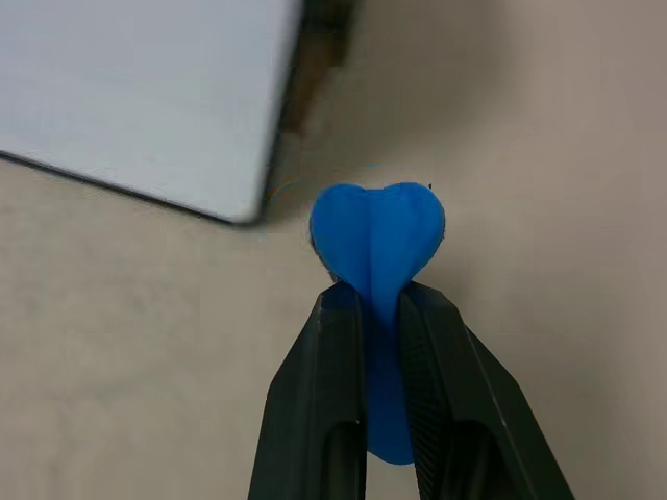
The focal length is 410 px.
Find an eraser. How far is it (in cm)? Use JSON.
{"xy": [377, 234], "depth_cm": 9.7}
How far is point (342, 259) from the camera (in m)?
0.094
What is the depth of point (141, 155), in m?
0.154
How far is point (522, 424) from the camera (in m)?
0.060
